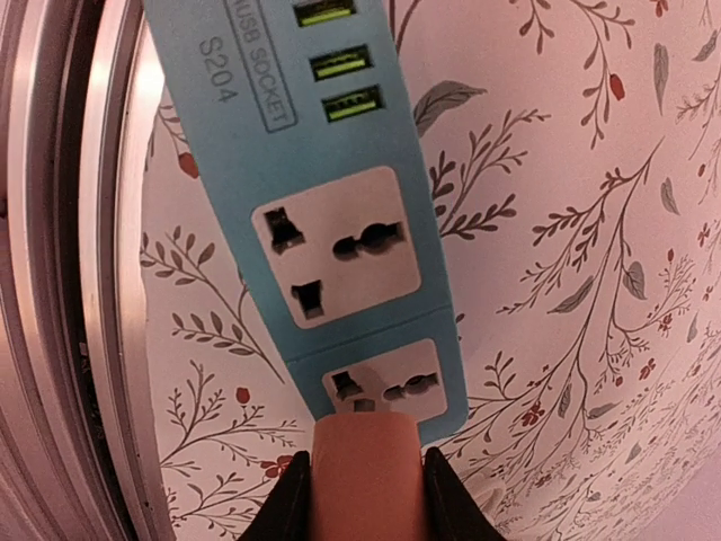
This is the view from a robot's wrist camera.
From the lens, the point at 633,162 is about 13 cm away.
From the lens, the point at 319,260 is about 9 cm away.
From the lens, the point at 426,294 is about 10 cm away.
From the lens, the point at 329,186 is about 8 cm away.
